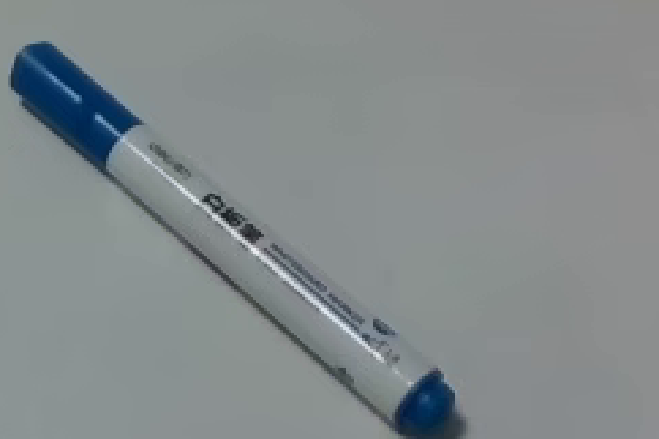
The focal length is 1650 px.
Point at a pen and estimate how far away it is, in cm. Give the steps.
Position in the image: (238, 246)
Edge pixels: (18, 52), (453, 432)
Apparent span = √((453 - 18)² + (432 - 52)²) = 578 px
True span ≈ 14.1 cm
Distance = focal length × true span / apparent span = 1650 × 14.1 / 578 = 40.3 cm
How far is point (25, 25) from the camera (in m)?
0.434
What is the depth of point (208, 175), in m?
0.410
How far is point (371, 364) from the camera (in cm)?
36.8
